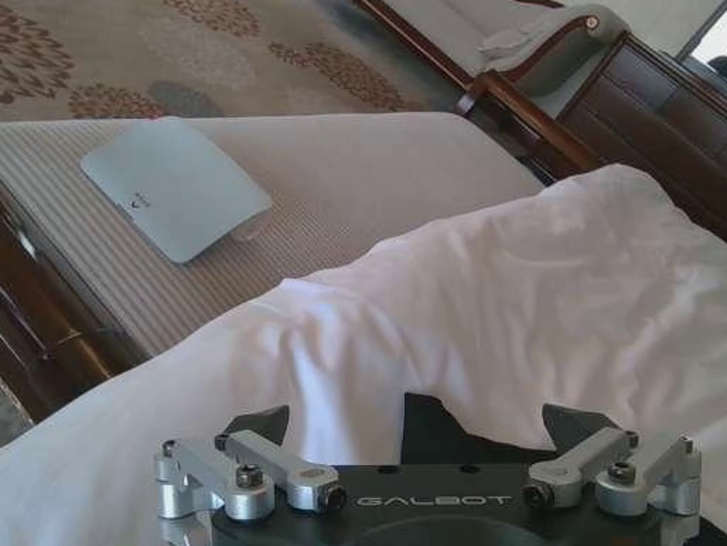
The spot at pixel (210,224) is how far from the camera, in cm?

67

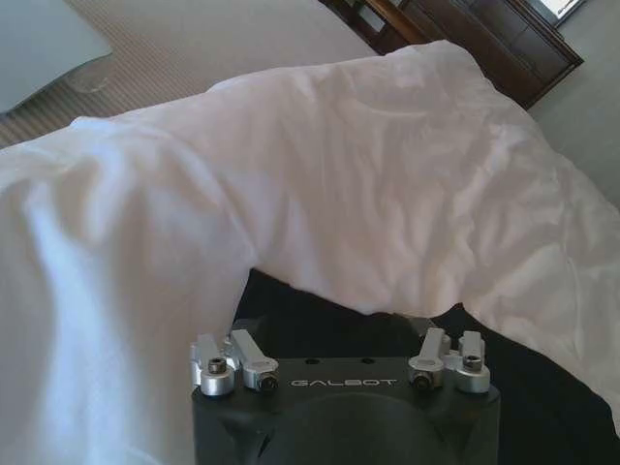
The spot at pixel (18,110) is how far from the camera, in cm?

41

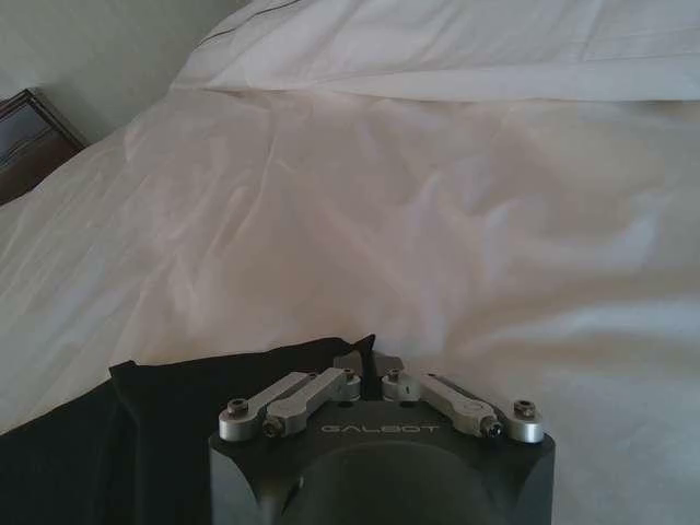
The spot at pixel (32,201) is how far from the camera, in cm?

102

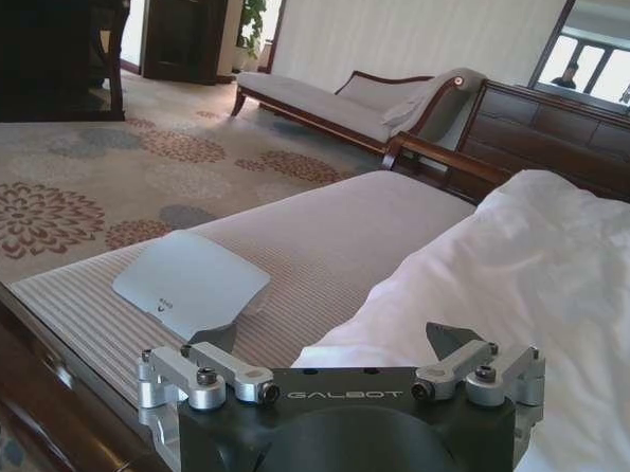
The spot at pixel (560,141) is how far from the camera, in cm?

264

